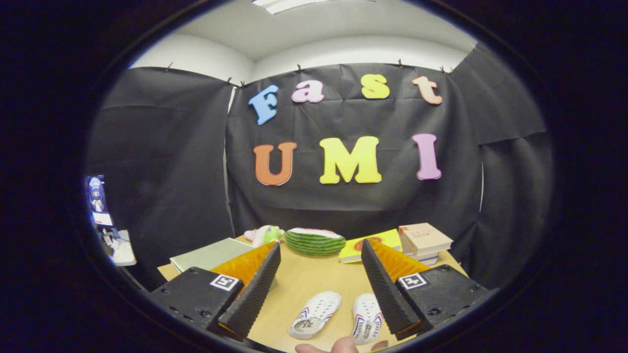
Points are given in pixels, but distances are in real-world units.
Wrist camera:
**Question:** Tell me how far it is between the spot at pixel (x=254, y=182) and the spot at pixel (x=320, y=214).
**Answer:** Estimated: 50.1 cm.

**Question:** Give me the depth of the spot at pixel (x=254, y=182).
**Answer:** The camera is 101.9 cm from the spot at pixel (x=254, y=182).

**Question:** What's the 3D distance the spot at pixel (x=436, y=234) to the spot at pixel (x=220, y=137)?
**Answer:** 149.1 cm or so.

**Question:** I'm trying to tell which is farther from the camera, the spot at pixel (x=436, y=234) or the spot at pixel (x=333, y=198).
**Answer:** It's the spot at pixel (x=333, y=198).

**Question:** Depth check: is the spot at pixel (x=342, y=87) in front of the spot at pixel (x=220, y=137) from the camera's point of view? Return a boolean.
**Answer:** True

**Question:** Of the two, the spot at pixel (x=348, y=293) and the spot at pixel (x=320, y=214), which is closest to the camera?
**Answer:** The spot at pixel (x=348, y=293), it seems.

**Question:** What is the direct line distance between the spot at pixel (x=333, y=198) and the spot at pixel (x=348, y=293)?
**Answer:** Roughly 60.1 cm in a straight line.

